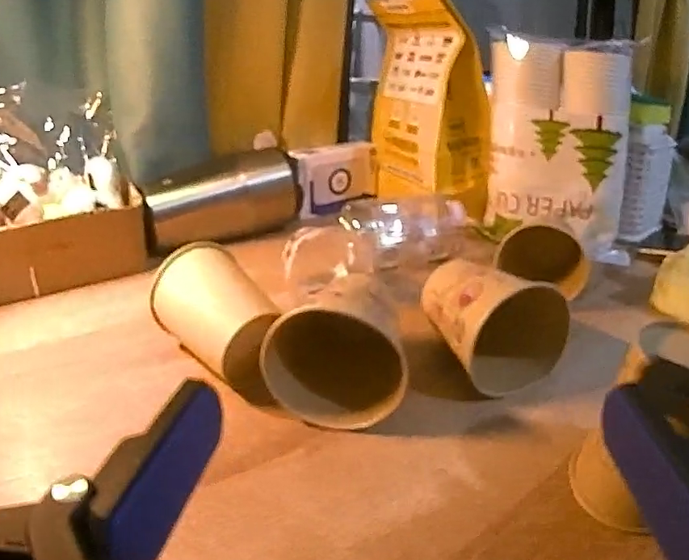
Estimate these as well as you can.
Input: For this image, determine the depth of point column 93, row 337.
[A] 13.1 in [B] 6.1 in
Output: A
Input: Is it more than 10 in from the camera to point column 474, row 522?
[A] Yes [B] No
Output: B
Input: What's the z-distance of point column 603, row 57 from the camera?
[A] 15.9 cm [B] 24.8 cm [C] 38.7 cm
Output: C
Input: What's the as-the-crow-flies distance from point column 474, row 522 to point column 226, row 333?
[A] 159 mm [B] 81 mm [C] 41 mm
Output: A
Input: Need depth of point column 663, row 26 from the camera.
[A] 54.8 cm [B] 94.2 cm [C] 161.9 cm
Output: B
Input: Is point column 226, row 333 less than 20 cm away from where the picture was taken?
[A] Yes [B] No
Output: B
